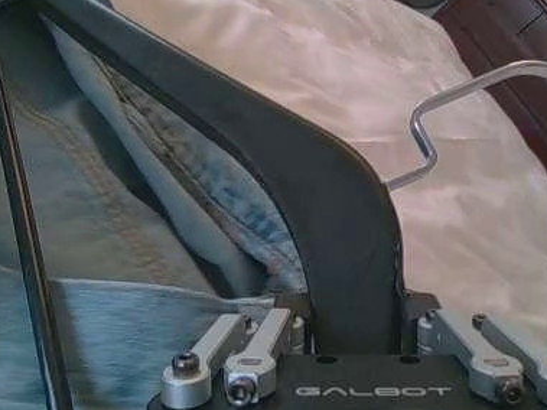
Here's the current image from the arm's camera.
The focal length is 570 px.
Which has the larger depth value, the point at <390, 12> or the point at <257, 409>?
the point at <390, 12>
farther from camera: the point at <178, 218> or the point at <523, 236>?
the point at <523, 236>
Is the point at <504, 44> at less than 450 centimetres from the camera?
yes
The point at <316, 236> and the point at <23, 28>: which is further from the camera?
the point at <23, 28>
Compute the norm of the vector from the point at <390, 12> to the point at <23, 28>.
about 92.1 centimetres
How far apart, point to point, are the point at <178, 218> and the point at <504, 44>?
about 277.6 centimetres
